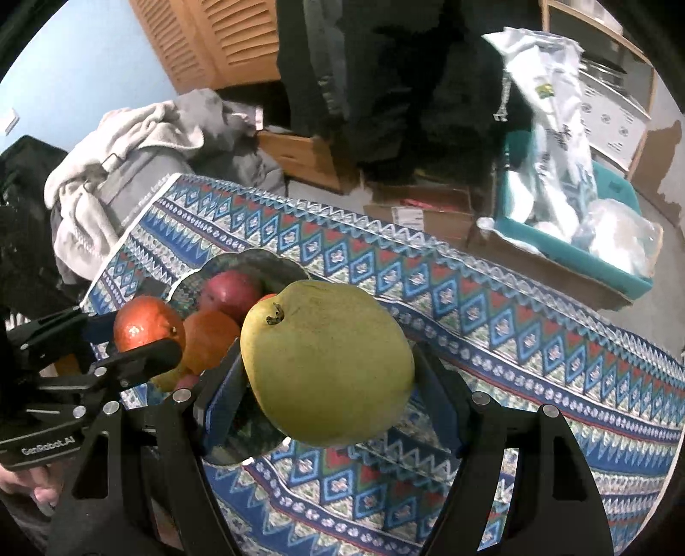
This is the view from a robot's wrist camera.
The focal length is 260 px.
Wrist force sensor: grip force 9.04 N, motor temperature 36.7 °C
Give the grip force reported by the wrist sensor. 9.04 N
how about the spot at pixel (408,309), is it farther than 15 centimeters from the camera Yes.
So is the spot @ (534,342) further from the camera than 10 centimeters, would you say? Yes.
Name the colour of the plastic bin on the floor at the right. Teal
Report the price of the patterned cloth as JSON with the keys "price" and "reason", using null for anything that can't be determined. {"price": null, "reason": "The photo doesn't show what the cloth cost."}
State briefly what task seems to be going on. Picking up or placing fruit
